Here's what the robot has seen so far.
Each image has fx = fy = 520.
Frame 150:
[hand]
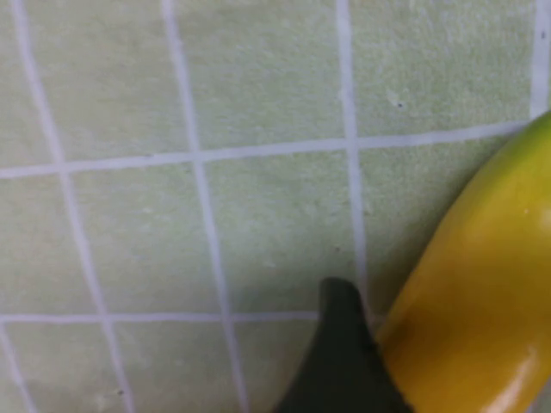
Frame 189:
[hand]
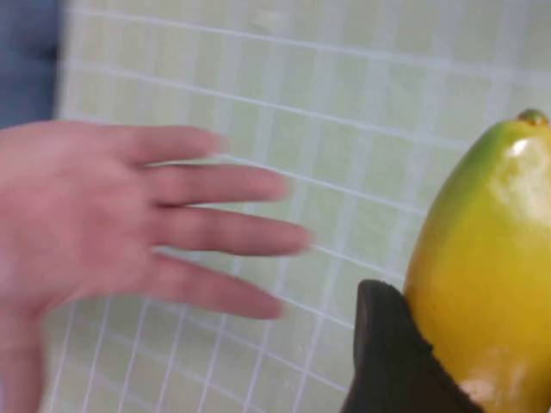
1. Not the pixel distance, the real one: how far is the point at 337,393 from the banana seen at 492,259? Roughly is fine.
32 cm
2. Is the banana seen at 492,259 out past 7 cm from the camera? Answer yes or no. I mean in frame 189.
yes
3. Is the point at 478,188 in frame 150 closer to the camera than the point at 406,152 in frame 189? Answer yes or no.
yes
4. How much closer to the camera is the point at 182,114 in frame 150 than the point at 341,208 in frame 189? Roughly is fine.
25 cm
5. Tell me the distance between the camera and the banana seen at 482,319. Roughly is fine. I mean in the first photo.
10 cm
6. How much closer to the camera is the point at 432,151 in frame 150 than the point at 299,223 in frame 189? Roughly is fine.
28 cm
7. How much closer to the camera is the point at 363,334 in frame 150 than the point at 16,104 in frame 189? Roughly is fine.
41 cm
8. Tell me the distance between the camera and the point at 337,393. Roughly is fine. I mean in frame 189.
39 cm
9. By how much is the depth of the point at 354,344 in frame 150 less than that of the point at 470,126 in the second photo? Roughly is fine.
25 cm
